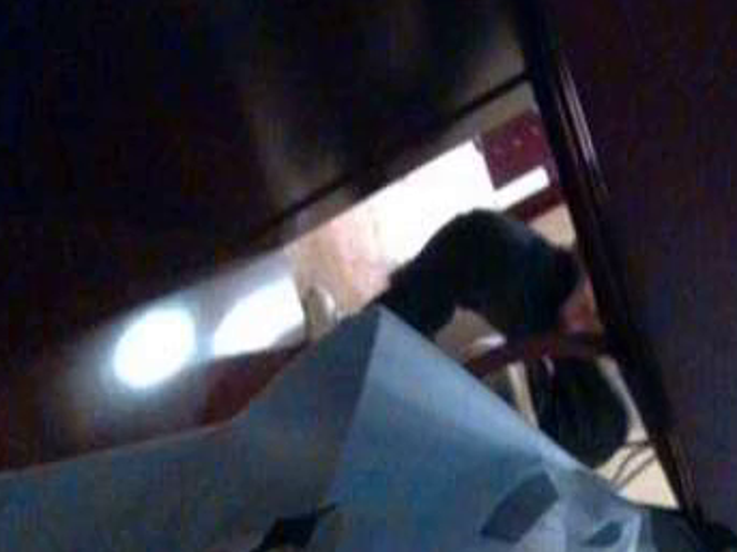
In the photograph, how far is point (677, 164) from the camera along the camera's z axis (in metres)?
0.309

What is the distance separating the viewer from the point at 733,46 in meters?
0.302

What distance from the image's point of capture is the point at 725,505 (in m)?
0.279

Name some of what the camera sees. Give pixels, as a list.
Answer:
- film [349, 495]

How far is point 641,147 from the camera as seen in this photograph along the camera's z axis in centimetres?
31.6

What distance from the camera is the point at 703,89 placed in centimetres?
30.7

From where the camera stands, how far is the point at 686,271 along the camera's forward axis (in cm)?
30.2

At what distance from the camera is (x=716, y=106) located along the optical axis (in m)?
0.304

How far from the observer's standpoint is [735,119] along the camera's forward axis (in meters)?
0.301
